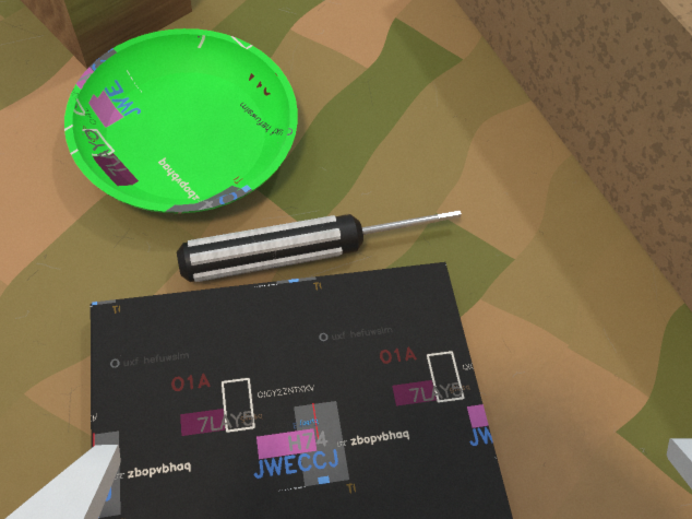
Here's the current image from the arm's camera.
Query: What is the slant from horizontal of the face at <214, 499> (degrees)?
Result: Approx. 0°
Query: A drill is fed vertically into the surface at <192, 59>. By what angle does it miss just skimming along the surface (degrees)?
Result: Approx. 48°
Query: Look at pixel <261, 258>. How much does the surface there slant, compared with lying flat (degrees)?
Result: Approx. 52°
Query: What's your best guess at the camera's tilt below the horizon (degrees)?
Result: Approx. 62°
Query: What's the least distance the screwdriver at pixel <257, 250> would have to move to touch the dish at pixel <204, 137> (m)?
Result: Approx. 0.011 m
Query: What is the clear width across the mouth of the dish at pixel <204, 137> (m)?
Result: Approx. 0.091 m
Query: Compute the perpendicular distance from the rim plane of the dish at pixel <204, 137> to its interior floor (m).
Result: Approx. 0.013 m
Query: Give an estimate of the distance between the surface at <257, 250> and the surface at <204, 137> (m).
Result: Approx. 0.069 m
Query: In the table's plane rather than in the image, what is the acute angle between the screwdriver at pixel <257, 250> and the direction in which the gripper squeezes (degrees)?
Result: Approx. 13°
